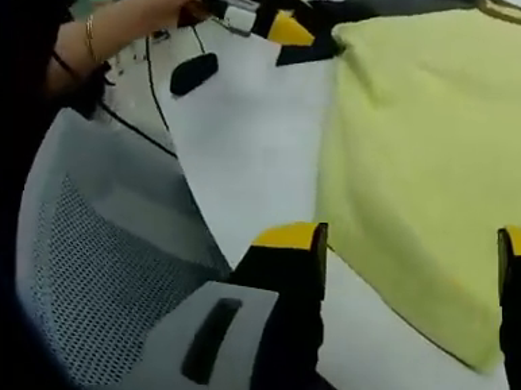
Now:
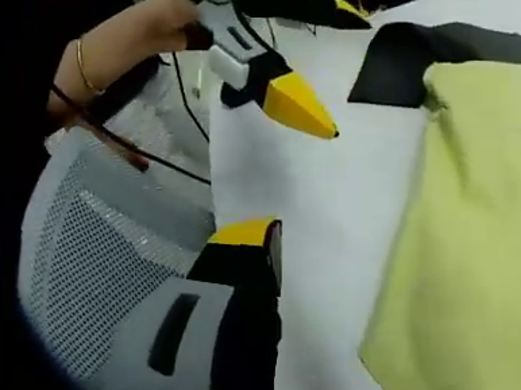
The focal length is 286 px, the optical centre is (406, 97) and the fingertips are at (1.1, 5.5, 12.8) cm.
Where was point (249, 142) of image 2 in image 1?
[201, 109]
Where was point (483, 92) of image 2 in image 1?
[382, 38]
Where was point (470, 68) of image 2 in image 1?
[368, 23]
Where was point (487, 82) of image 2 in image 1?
[384, 31]
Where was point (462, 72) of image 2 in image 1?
[362, 26]
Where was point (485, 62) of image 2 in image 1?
[381, 18]
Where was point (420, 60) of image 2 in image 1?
[329, 23]
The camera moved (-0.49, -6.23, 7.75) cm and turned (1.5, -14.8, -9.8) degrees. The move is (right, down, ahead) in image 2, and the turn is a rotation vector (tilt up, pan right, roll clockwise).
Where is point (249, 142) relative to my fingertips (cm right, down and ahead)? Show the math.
Match in image 1: (201, 109)
Lens distortion: too large to triangulate
Estimated depth ≈ 28.8 cm
Right of the camera ≈ -17.9 cm
Down from the camera ≈ 5.2 cm
Offset = (right, down, depth) − fingertips = (-17.9, 5.2, 28.8) − (1.1, 5.5, 12.8) = (-19.0, -0.3, 16.0) cm
Between the fingers? no
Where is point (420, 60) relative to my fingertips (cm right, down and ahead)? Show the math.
Match in image 1: (329, 23)
Lens distortion: too large to triangulate
Estimated depth ≈ 36.7 cm
Right of the camera = (x − centre x) × depth ÷ focal length = (420 − 406) × 36.7 ÷ 286 = 1.8 cm
Down from the camera = (y − centre y) × depth ÷ focal length = (60 − 97) × 36.7 ÷ 286 = -4.7 cm
Offset = (right, down, depth) − fingertips = (1.8, -4.7, 36.7) − (1.1, 5.5, 12.8) = (0.7, -10.2, 23.9) cm
Between the fingers? no
